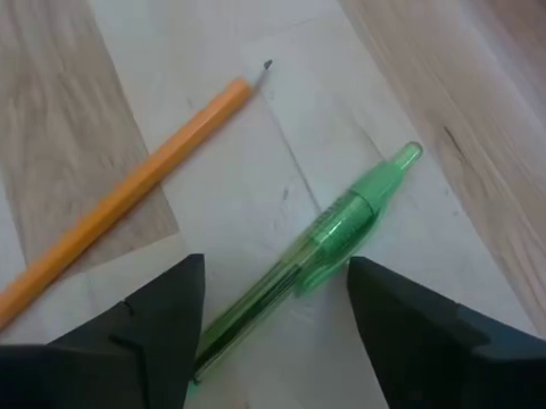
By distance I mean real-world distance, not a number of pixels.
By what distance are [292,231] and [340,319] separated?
28 mm

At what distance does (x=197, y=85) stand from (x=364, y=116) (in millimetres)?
56

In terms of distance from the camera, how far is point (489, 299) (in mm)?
114

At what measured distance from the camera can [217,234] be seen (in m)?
0.108

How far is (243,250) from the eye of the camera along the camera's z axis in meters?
0.108

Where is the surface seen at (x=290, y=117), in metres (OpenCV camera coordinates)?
(0.005, -0.028, 0.121)

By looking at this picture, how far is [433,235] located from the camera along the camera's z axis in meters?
0.117

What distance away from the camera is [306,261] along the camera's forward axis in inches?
4.21

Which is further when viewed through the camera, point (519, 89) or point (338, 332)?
point (519, 89)

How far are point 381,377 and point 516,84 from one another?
112 mm

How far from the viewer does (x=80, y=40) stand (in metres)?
0.118

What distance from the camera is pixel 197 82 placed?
120mm

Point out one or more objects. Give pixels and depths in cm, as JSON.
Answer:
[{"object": "green pen", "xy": [333, 232], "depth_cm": 10.9}, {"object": "yellow pencil", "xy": [115, 199], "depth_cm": 10.3}]

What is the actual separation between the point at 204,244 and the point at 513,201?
0.323 feet

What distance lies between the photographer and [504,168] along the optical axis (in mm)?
126

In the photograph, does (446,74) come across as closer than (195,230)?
No

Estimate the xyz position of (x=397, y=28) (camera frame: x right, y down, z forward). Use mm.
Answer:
(44, -63, 136)
